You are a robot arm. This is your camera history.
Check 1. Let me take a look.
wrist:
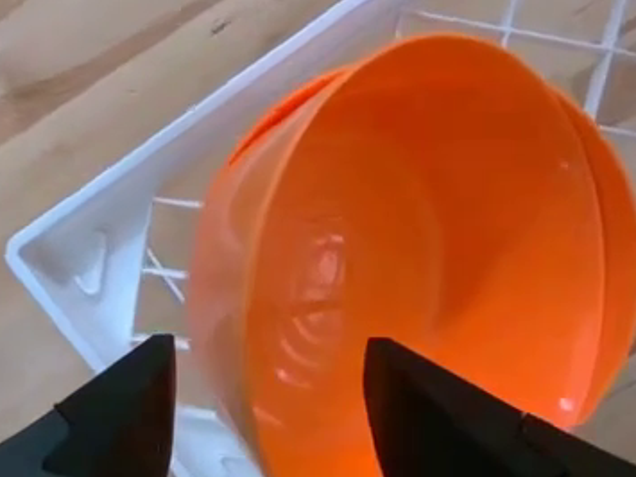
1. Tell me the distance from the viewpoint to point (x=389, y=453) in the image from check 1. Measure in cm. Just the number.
9.5
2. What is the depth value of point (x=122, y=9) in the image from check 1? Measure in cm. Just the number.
31.6
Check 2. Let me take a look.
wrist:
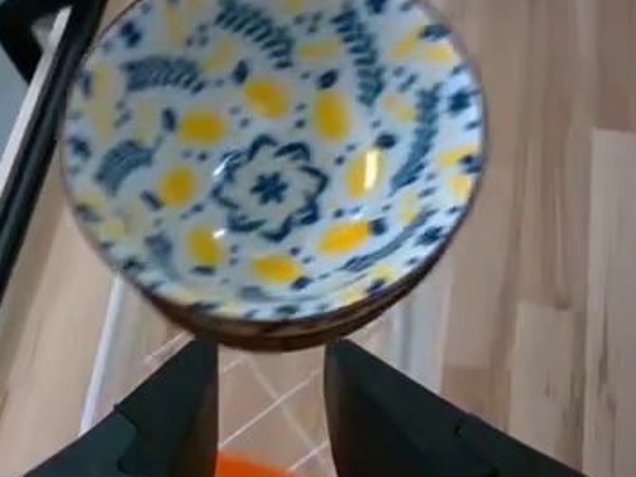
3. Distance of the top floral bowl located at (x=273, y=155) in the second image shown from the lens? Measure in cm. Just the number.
20.6
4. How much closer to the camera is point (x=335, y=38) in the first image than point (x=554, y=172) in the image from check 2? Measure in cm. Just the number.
26.1
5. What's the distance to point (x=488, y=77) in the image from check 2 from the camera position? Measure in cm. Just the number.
48.4
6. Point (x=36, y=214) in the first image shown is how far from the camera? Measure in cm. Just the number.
32.1
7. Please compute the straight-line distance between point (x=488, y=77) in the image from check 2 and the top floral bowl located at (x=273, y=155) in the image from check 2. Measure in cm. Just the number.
32.8
